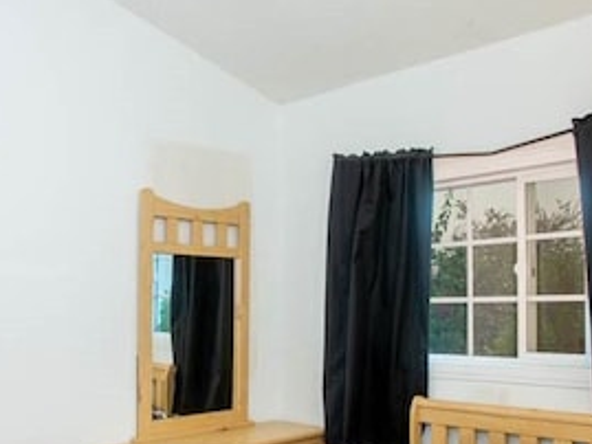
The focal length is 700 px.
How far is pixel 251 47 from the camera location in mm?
3521

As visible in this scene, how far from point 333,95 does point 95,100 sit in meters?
1.25

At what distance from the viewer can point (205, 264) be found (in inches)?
140

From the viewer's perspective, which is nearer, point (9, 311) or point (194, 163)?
point (9, 311)

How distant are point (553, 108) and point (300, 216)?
1408mm

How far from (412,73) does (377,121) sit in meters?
0.28

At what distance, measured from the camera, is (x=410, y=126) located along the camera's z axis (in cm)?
346

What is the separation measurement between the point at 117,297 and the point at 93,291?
12 centimetres

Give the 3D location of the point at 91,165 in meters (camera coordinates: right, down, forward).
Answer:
(-0.91, -0.24, 3.14)

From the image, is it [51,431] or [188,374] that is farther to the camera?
[188,374]

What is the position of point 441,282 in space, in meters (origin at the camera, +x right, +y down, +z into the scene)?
(0.67, 0.29, 3.30)

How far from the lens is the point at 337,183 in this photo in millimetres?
3550

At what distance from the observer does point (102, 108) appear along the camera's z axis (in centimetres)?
321

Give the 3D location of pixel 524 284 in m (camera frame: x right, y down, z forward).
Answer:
(0.96, 0.28, 3.04)

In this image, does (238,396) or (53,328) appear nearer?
(53,328)

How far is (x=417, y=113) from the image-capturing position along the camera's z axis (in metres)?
3.44

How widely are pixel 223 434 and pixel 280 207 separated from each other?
4.25 feet

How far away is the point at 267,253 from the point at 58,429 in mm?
1503

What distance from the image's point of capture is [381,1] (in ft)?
9.88

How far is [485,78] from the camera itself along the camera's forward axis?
3.21 meters

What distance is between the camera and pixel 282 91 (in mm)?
3899
